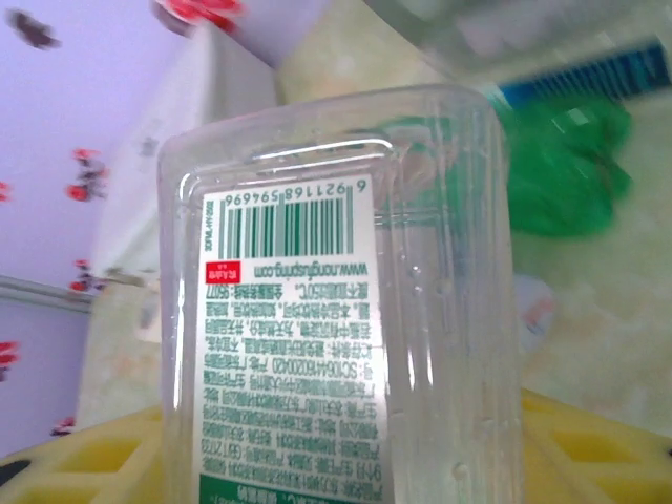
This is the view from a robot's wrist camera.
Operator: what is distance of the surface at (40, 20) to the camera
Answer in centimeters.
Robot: 43.7 centimeters
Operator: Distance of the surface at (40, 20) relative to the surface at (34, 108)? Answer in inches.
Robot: 4.5 inches
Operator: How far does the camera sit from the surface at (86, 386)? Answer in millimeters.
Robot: 630 millimeters
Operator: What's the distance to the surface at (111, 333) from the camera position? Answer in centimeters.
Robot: 62.1 centimeters
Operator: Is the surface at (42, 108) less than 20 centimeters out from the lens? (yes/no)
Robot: no
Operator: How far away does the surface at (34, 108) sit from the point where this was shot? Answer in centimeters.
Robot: 50.4 centimeters
